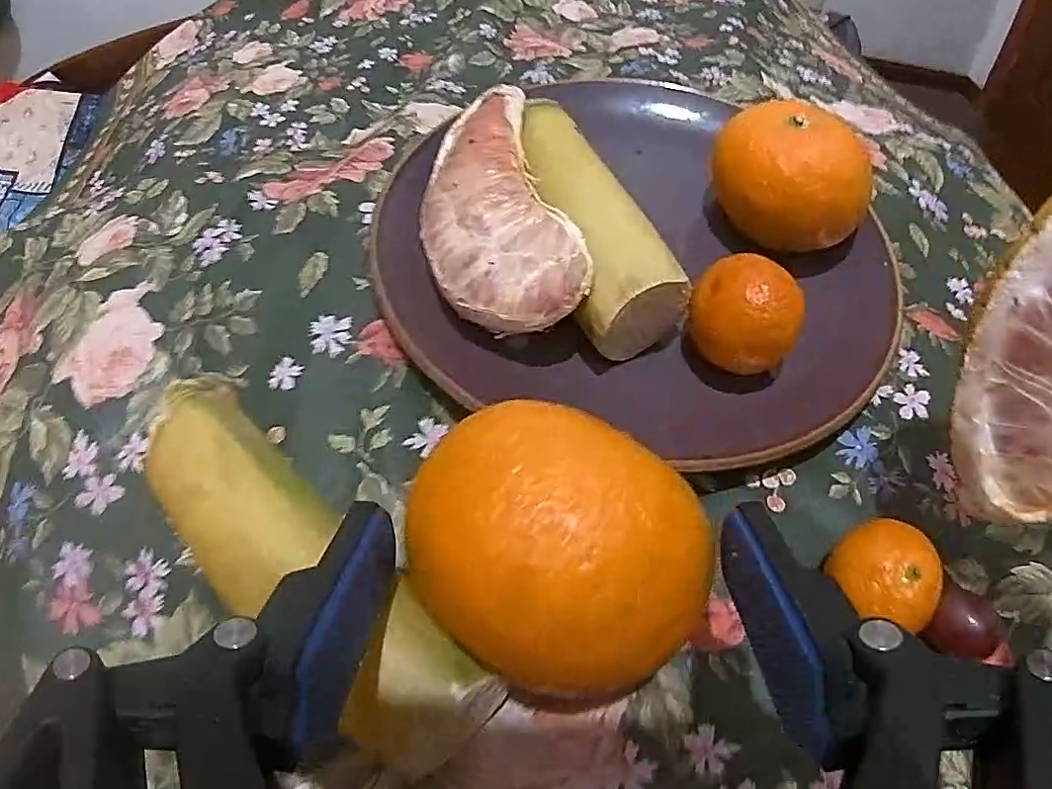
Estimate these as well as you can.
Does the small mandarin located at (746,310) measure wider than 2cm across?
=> yes
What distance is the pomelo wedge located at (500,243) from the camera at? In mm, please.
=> 179mm
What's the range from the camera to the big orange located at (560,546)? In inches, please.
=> 4in
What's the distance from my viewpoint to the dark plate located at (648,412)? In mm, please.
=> 179mm
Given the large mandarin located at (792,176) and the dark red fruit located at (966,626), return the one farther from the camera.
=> the large mandarin
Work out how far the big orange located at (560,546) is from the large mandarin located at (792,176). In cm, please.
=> 16cm
